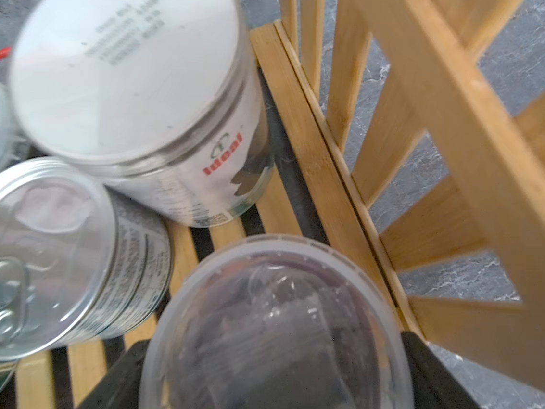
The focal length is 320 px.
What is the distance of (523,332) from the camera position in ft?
0.267

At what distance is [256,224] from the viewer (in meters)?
0.201

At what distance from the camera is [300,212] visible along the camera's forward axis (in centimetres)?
20.4

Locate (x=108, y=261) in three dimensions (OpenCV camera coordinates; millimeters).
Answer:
(-67, 21, 134)

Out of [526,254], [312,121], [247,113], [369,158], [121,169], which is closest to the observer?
[526,254]

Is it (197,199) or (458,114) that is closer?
(458,114)

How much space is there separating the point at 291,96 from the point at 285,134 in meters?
0.025

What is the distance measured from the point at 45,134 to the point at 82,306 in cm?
6.5

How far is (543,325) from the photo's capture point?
0.236ft

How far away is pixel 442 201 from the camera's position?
0.336 feet

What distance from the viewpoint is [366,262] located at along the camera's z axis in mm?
185

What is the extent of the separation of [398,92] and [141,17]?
0.314 ft

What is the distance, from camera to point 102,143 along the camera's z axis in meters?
0.102

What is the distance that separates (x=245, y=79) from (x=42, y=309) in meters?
0.118

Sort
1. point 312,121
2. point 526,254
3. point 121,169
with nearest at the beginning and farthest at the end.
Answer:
point 526,254 < point 121,169 < point 312,121

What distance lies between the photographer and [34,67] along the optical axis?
0.370 feet

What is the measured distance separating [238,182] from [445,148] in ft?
0.309

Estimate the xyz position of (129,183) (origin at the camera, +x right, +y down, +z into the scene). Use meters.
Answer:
(-0.051, -0.008, 0.116)

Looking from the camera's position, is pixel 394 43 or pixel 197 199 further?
pixel 197 199

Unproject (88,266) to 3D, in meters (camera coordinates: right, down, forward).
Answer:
(-0.075, 0.023, 0.134)

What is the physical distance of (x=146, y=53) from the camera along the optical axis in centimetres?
11.0

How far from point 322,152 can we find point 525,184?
0.482 ft

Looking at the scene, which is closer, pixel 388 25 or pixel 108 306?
pixel 388 25
